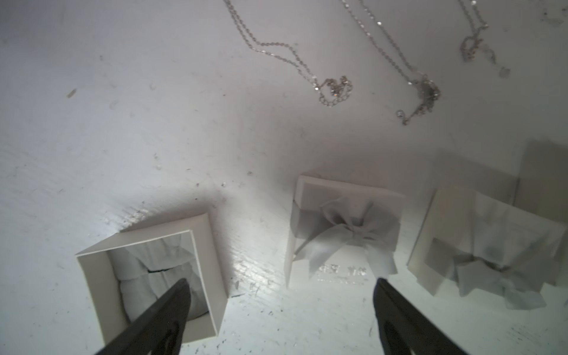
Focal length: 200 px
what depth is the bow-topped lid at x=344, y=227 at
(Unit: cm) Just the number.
13.1
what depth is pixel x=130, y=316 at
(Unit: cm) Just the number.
14.5
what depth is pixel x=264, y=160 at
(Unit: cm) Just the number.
15.5
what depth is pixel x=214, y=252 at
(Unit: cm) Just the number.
15.6
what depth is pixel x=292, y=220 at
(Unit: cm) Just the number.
15.9
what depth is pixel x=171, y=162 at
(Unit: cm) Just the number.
15.1
